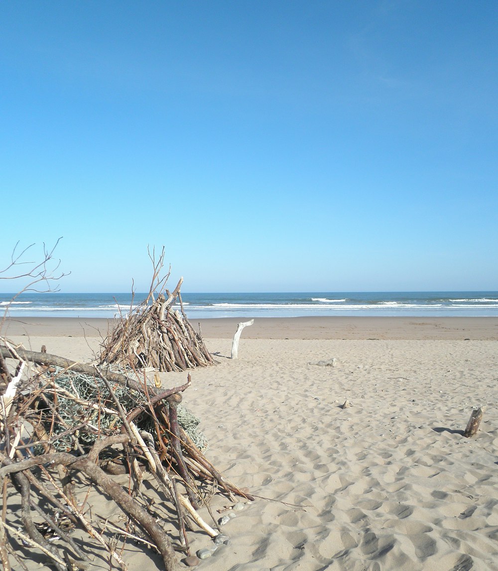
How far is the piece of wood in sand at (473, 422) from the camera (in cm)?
412.1
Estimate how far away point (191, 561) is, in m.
2.232
